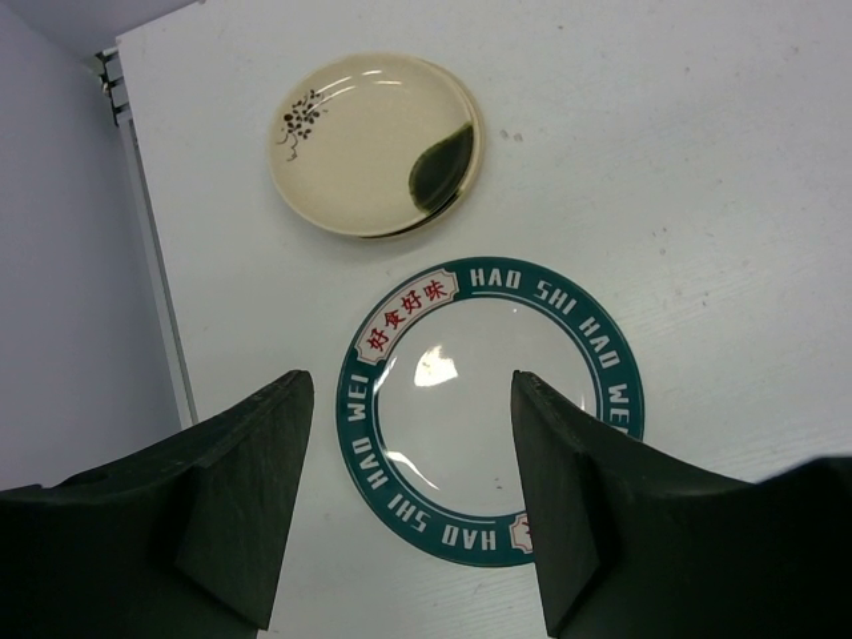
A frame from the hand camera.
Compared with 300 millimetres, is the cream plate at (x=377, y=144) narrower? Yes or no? yes
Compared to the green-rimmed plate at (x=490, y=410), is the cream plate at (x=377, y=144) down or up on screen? up
